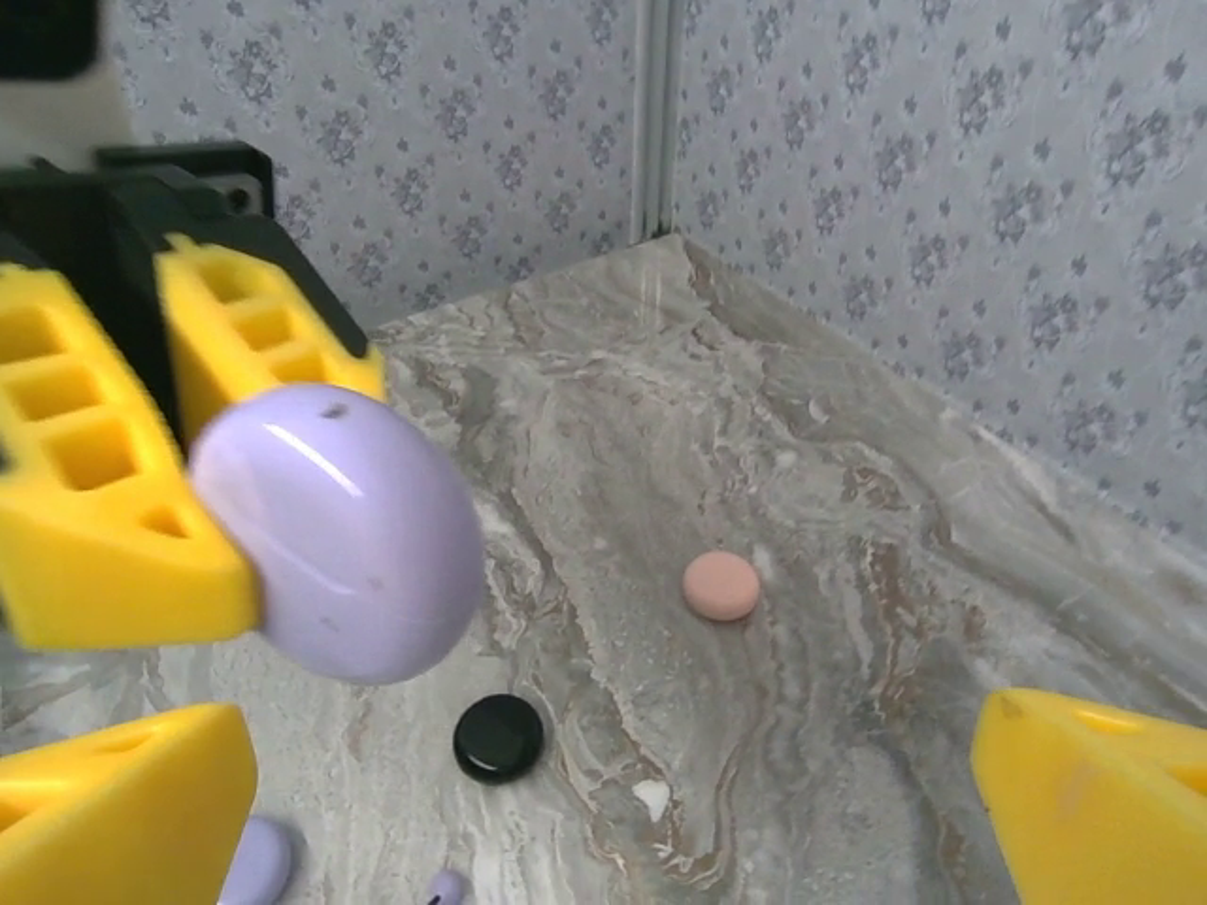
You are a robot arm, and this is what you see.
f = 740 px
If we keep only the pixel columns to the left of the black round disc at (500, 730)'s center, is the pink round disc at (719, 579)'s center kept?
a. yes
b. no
b
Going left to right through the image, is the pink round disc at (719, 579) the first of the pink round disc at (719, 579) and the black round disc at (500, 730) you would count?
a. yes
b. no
b
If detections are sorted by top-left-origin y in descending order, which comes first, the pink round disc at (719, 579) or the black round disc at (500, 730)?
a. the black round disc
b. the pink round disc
a
